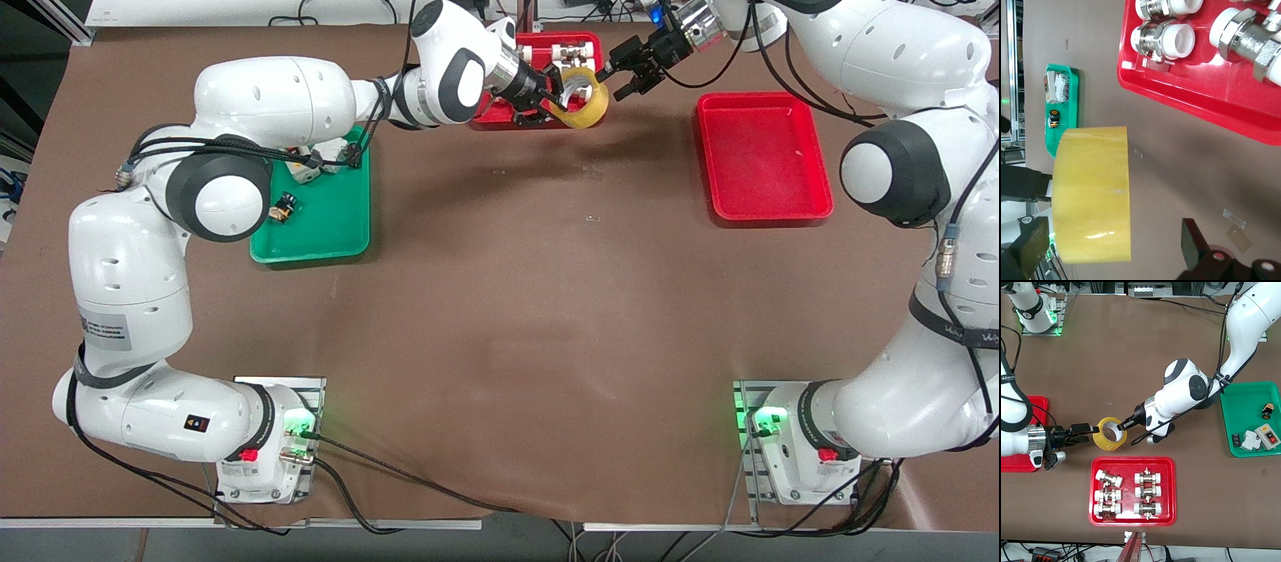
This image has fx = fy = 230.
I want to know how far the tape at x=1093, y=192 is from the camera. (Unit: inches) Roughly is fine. About 6 inches.
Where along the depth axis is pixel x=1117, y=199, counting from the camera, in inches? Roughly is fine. The camera is 6 inches from pixel x=1117, y=199.
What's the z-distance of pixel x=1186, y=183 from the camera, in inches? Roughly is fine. Around 14 inches.
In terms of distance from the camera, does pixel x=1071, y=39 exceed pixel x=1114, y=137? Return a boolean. True
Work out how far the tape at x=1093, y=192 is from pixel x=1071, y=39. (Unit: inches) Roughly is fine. Roughly 26 inches.
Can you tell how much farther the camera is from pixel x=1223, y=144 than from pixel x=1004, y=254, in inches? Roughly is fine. 8 inches, approximately.
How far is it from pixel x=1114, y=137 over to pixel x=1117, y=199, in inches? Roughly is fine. Somewhere around 2 inches.
